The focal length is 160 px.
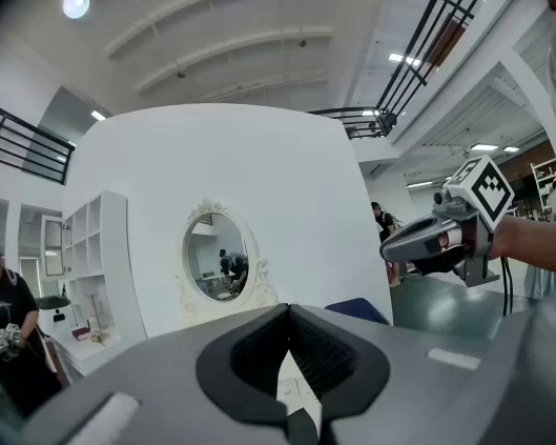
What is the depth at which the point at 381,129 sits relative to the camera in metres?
3.022

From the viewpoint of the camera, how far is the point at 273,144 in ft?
3.350

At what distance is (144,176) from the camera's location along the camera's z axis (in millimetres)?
1103

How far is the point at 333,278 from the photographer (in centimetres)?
86.5

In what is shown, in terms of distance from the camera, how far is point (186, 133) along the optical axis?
1118 millimetres

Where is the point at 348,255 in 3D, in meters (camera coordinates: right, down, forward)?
(0.420, 0.193, 0.881)

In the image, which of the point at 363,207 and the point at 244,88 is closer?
the point at 363,207

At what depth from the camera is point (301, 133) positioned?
3.370 ft

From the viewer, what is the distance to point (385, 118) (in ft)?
9.868

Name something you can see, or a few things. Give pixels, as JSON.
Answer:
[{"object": "mirror", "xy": [217, 261]}]

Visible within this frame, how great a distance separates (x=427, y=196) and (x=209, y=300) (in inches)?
261.55

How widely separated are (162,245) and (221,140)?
2.826 ft

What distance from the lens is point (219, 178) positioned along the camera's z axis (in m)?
1.011

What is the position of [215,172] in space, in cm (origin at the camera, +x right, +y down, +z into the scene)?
(-41.9, -34.4, 102.2)

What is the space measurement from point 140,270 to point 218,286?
0.693m

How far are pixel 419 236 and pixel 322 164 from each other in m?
0.922

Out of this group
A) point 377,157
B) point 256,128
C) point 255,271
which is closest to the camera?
point 255,271

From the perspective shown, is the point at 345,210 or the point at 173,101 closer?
the point at 345,210
